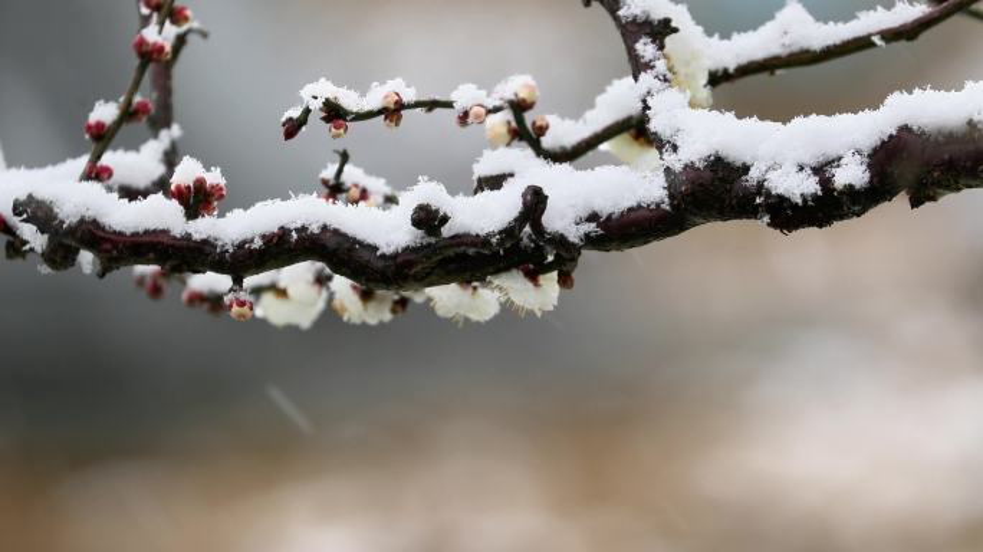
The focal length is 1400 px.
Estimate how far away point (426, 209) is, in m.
0.39
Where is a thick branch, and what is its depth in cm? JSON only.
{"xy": [539, 249], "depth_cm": 40.0}
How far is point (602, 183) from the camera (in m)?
0.40
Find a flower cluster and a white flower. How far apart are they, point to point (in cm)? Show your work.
Flower cluster: at (355, 187), depth ≈ 49.6 cm
White flower: at (690, 68), depth ≈ 46.2 cm
Offset in the image plane ≈ 12.0 cm
Depth offset = 49.6 − 46.2 = 3.4 cm
Total distance = √(offset in the image plane² + depth offset²) = √(12.0² + 3.4²) = 12.5 cm
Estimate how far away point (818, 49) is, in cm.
46.3
